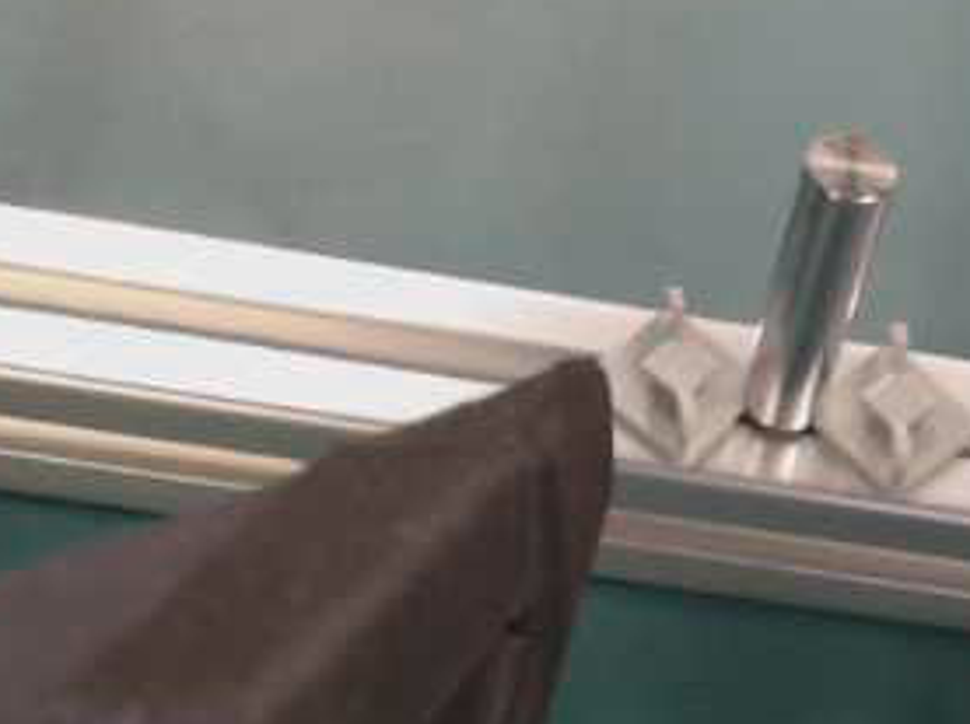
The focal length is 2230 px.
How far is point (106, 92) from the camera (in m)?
0.373
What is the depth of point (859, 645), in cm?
33.7
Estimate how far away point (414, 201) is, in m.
0.373
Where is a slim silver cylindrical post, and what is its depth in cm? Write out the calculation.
Pixel: (845, 180)
Opposite edges: (777, 270), (860, 296)
Span in the image = sqrt((860 - 777)^2 + (296 - 270)^2) = 87 px
True span ≈ 1.2 cm
Distance from the camera = focal length * true span / span in the image = 2230 * 1.2 / 87 = 30.8 cm
